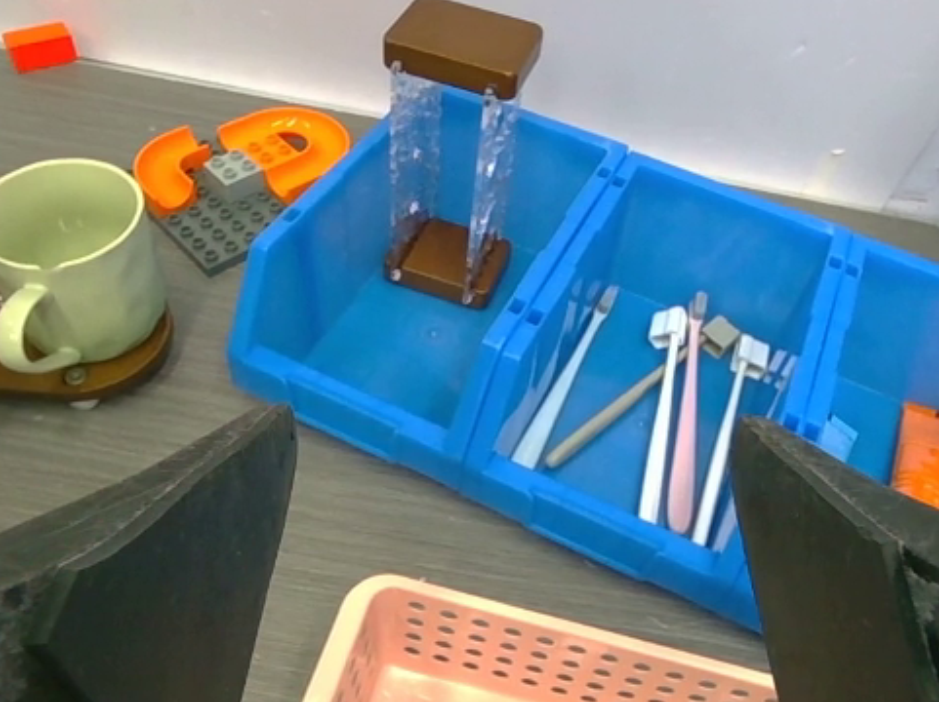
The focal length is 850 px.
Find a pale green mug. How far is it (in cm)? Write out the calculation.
Pixel: (59, 223)
Edge pixels: (45, 163), (88, 361)
Apparent size = √((88 - 45)² + (361 - 163)²) = 203 px
Real size ≈ 11.5 cm
Distance = focal length · real size / apparent size = 850 · 11.5 / 203 = 48.2 cm
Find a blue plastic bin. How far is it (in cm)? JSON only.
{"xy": [354, 350], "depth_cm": 55.8}
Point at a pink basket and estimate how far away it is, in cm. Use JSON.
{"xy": [485, 701], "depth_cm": 41.9}
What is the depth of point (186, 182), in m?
0.619
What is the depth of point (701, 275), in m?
0.587
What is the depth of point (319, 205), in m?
0.493
